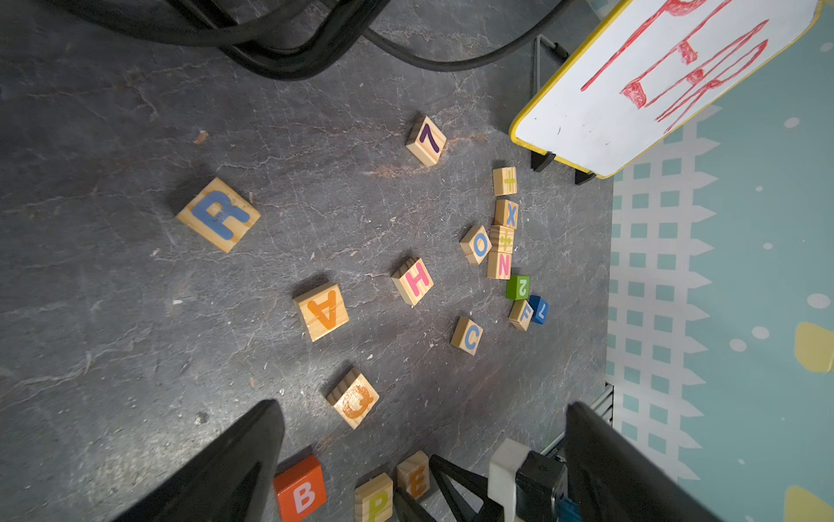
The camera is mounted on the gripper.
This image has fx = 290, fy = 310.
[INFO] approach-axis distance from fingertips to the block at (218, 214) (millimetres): 95
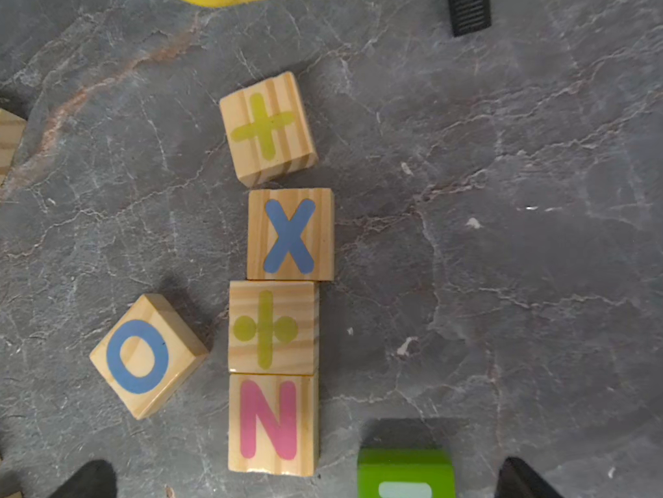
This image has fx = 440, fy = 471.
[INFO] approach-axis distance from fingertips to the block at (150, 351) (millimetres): 61
